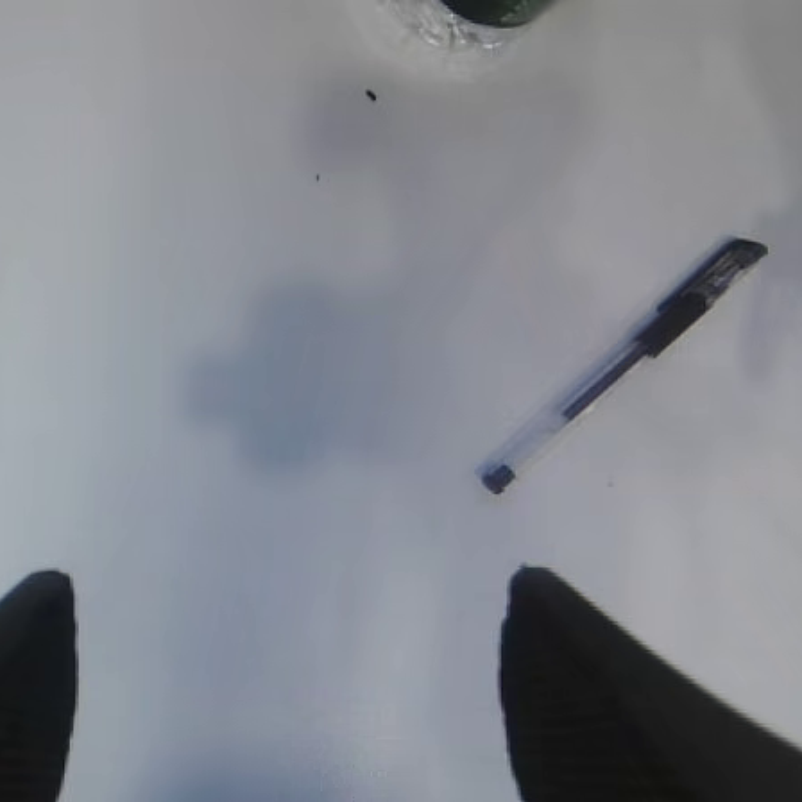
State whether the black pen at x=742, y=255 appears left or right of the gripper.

Right

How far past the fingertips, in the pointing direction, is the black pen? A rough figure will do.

246 mm

